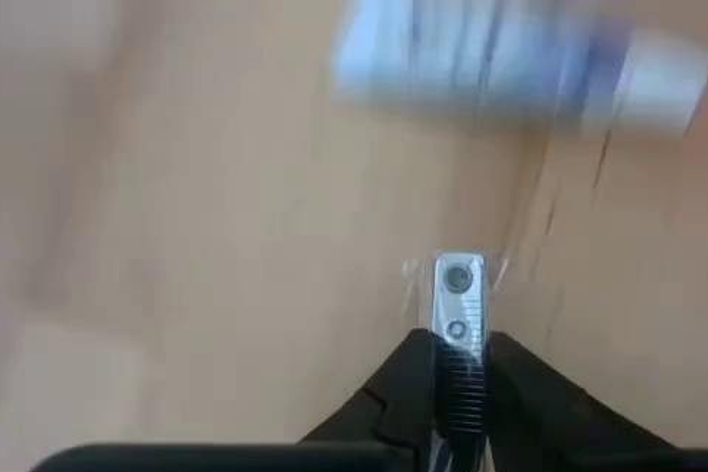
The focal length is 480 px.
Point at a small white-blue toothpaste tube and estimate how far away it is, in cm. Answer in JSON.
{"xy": [504, 58], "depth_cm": 12.1}
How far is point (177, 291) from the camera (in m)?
0.133
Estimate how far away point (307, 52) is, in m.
0.141
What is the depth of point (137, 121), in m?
0.140
